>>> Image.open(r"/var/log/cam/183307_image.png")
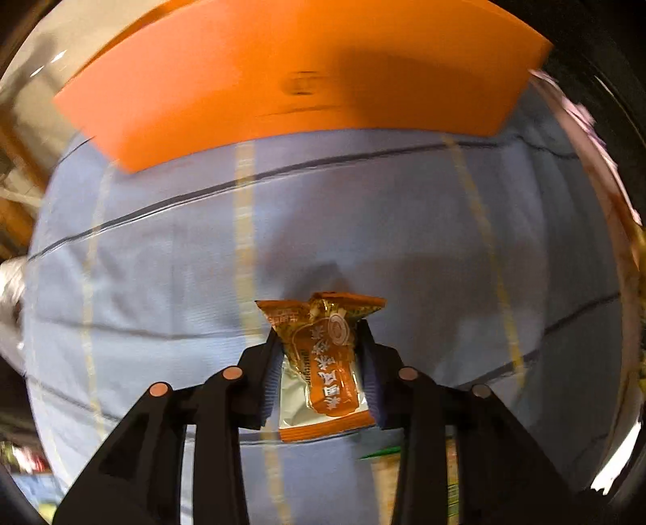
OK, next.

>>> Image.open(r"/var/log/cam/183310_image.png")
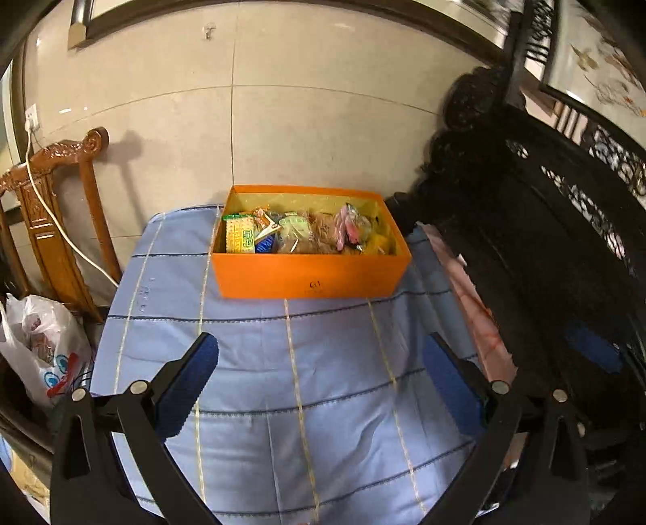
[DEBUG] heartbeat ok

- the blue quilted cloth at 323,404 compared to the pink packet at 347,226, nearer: the blue quilted cloth
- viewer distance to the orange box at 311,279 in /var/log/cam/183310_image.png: 0.40 m
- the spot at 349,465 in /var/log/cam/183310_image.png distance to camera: 0.25 m
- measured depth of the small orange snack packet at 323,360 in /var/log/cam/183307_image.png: 0.10 m
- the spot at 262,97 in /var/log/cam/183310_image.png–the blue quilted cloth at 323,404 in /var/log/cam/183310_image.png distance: 0.56 m
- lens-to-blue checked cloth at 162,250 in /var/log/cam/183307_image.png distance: 0.14 m
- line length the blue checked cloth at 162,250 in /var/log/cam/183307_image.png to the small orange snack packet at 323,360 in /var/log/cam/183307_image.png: 0.12 m
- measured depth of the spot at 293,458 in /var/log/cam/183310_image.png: 0.25 m
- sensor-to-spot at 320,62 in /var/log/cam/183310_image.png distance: 0.37 m
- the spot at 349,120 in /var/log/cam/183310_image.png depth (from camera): 0.47 m
